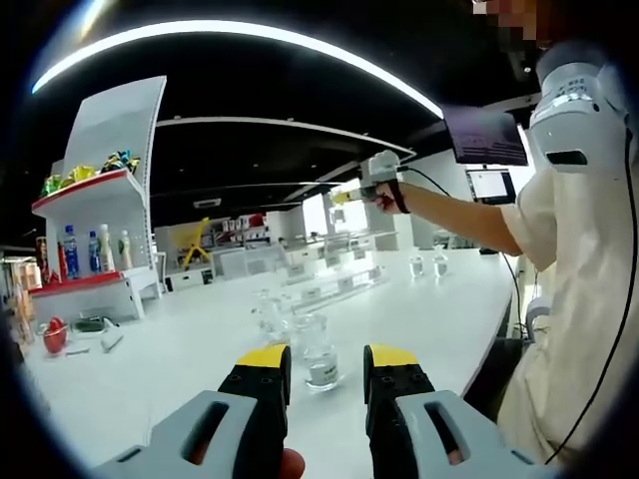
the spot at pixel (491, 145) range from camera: 80.6 centimetres
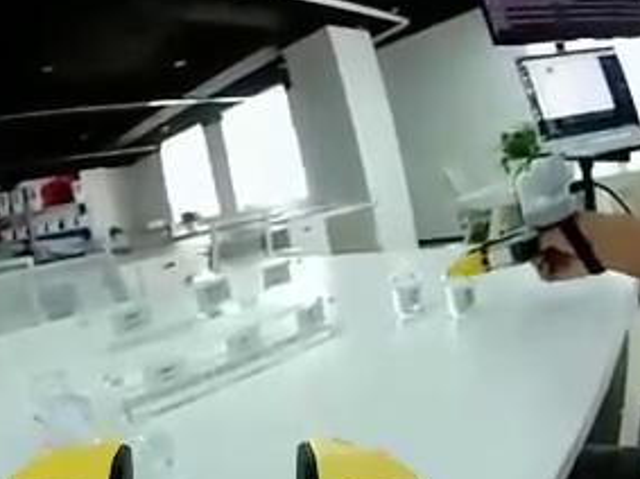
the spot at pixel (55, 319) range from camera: 117.2 centimetres
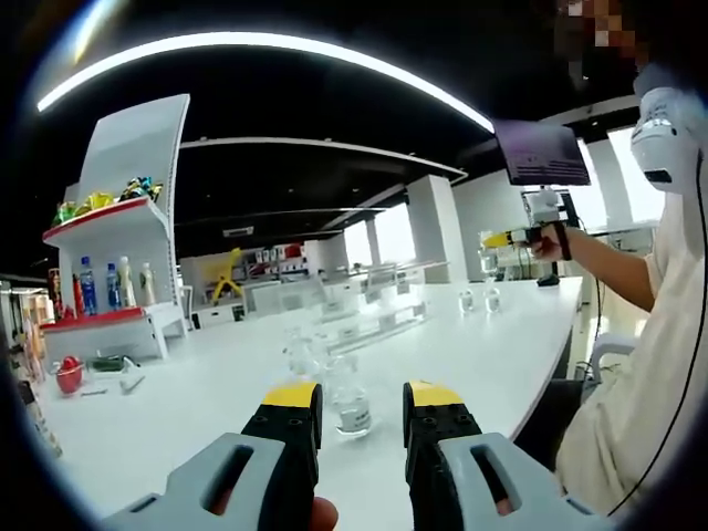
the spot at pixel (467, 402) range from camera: 23.3 centimetres
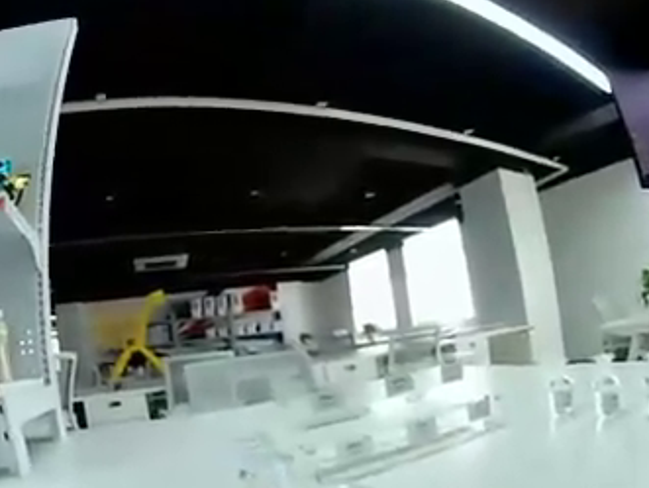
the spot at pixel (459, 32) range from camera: 269.7 centimetres
